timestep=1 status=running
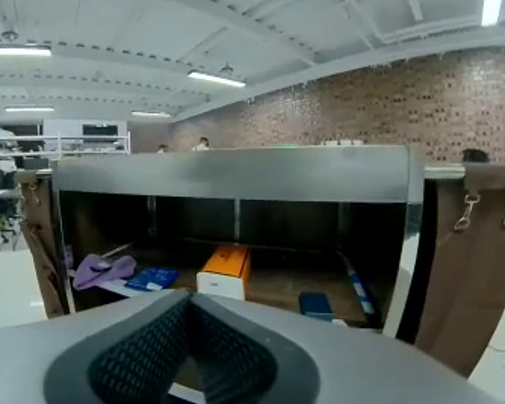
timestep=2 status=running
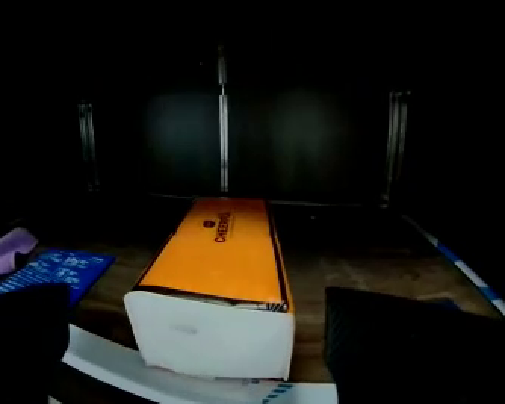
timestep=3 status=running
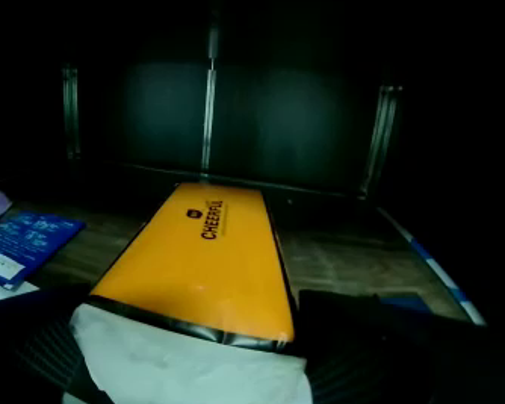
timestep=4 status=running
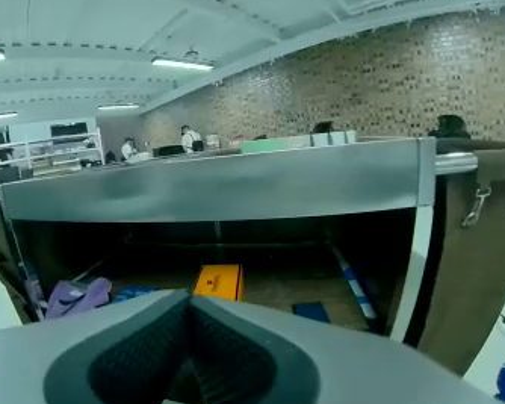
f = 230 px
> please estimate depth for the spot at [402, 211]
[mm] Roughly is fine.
298 millimeters
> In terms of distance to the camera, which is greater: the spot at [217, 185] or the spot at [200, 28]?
the spot at [200, 28]
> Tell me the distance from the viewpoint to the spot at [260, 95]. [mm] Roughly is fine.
3876 millimeters
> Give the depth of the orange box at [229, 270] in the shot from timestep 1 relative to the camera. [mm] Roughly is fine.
457 millimeters
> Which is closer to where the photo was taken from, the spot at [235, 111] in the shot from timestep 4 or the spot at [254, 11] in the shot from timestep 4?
the spot at [254, 11] in the shot from timestep 4
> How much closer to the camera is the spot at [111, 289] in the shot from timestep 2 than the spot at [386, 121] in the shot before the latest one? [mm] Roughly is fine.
251 millimeters
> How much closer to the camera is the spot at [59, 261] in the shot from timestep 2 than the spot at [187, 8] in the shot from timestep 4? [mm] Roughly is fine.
1770 millimeters
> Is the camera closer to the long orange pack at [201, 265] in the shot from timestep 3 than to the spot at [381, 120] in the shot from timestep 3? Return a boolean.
true
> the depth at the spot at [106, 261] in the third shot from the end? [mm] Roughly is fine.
230 millimeters
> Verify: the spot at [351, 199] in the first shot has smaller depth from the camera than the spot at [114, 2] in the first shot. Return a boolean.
true
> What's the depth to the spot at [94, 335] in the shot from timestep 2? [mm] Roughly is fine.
140 millimeters
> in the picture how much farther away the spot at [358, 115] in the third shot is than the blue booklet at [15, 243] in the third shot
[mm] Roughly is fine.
298 millimeters
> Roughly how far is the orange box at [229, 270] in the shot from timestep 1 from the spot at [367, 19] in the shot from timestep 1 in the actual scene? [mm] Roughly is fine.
3089 millimeters
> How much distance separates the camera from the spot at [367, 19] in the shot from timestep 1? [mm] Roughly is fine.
2112 millimeters
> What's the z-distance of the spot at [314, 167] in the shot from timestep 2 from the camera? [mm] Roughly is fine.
483 millimeters
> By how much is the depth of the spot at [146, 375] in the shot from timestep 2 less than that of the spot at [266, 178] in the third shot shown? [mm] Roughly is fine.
377 millimeters
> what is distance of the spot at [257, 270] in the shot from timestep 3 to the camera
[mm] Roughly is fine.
100 millimeters
